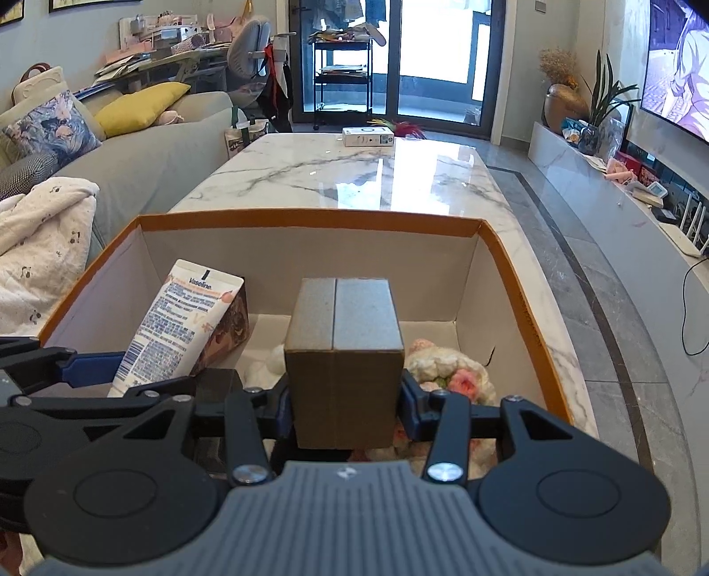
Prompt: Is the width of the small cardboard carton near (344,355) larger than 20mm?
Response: yes

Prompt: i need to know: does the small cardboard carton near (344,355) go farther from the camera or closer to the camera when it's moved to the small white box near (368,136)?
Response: farther

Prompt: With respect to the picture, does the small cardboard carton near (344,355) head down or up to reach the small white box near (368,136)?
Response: up

